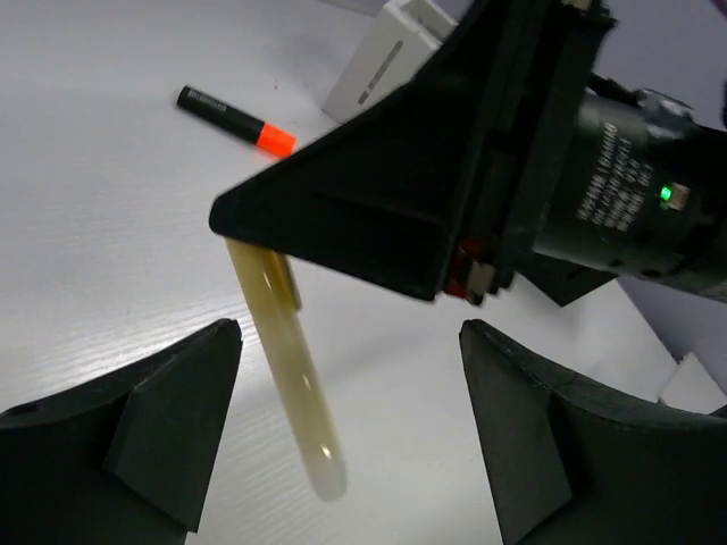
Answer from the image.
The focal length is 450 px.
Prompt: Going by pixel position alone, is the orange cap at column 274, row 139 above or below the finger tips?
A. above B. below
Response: A

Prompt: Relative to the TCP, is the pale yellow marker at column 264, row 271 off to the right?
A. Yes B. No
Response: B

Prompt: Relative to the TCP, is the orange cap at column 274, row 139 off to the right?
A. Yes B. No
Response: B

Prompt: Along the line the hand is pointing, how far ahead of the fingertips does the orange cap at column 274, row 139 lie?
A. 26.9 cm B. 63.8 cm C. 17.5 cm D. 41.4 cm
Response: A

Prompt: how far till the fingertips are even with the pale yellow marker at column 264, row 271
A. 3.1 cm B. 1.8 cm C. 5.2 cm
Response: B

